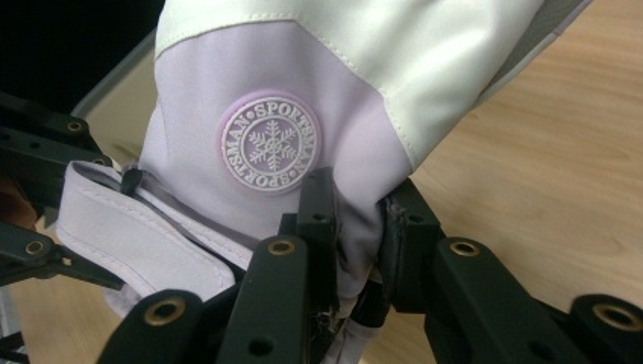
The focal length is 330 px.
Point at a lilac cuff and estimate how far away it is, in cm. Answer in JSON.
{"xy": [357, 228], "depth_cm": 8.9}
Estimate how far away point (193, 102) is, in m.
0.086
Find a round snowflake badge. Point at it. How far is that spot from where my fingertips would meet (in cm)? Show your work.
Where the fingertips would meet: at (347, 201), depth ≈ 11.2 cm
Round snowflake badge: at (270, 143), depth ≈ 8.3 cm
Ahead = object depth − fingertip depth = 8.3 − 11.2 = -2.9 cm
Right of the fingertips ≈ -2.1 cm
Down from the fingertips ≈ -1.6 cm
Total distance = √(ahead² + right² + down²) = √((-2.9)² + (-2.1)² + (-1.6)²) = 3.9 cm
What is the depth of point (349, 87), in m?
0.080
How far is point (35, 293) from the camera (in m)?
0.352
